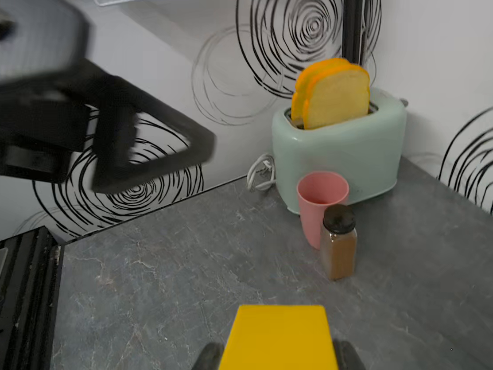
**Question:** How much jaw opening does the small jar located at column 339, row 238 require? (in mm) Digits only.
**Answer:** 49

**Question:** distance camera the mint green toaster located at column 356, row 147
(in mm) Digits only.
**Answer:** 479

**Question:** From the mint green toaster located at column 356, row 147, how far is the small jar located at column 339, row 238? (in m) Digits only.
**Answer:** 0.155

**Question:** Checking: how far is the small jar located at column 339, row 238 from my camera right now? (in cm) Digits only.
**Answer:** 39.7

